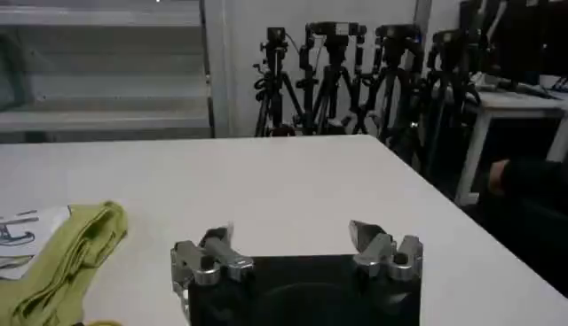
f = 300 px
### Which of the spot at pixel column 20, row 310 or the spot at pixel column 224, row 99 is the shorter distance from the camera?
the spot at pixel column 20, row 310

### Is the spot at pixel column 202, row 172 nearer to the point the photo was taken from than the spot at pixel column 472, row 96? Return a boolean.
true

### Say the depth of the spot near column 61, row 256.
31.9 centimetres

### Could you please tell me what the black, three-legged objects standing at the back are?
Tripods with equipment mounted on them

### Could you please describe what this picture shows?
A robot gripper faces a white table with a yellow-green cloth on its left side, with shelves and several black tripods in the background.

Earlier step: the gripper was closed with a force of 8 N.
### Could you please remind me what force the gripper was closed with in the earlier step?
The gripper was closed with a force of 8 N.

### distance from camera to the spot at pixel column 364, row 86?
149.9 centimetres

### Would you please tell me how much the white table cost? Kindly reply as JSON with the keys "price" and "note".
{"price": null, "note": "The price of the table can't be told from the photo."}

